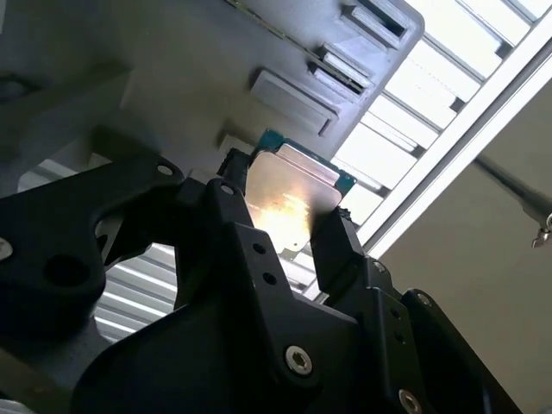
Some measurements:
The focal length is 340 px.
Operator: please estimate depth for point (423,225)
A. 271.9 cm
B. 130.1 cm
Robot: B
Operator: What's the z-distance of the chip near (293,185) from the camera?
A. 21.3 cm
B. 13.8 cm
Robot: B
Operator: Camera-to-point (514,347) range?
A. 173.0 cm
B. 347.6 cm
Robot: A
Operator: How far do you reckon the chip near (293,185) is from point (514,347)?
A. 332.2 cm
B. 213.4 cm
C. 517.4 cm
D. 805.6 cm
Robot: B
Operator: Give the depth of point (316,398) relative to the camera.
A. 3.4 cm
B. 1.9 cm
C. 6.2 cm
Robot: C
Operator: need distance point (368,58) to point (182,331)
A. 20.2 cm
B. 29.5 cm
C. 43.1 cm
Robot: A
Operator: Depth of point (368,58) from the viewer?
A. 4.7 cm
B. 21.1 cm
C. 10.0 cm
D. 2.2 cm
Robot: B
